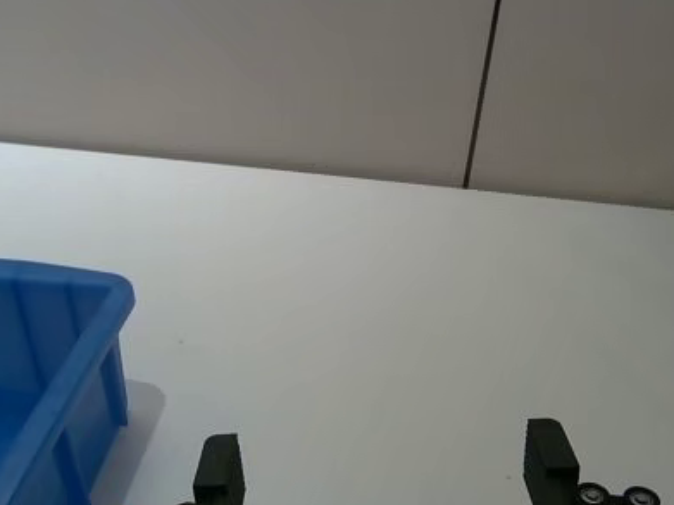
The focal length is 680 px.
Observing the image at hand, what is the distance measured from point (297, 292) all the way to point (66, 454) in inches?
7.38

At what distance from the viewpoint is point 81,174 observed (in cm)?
52.9

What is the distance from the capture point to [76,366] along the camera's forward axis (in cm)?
25.6

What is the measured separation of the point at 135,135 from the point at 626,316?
0.40 m

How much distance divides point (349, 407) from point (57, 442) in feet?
0.46

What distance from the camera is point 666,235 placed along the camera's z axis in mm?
497

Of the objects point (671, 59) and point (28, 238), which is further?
point (671, 59)

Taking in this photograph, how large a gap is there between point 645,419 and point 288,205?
0.28 meters

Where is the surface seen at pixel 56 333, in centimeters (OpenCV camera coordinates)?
(-12.8, 3.7, 31.4)

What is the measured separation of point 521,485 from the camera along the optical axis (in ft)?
1.00

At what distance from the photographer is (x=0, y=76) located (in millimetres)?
546

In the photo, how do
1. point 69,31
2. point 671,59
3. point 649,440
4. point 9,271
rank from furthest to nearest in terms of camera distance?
point 69,31, point 671,59, point 649,440, point 9,271

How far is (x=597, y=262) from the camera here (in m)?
0.46

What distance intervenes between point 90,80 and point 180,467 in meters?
0.35

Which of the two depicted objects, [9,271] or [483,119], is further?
[483,119]

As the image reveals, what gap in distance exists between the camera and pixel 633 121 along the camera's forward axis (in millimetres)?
514

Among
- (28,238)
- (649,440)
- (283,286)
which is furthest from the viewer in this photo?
(28,238)

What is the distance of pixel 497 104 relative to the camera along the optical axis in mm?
518

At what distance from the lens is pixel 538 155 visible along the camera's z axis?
0.54 meters

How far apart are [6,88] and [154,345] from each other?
30.3 cm

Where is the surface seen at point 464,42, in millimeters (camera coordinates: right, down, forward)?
(93, -153, 495)

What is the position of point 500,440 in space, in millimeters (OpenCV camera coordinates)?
(80, 92, 327)

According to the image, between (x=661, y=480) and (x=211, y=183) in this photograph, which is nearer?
(x=661, y=480)
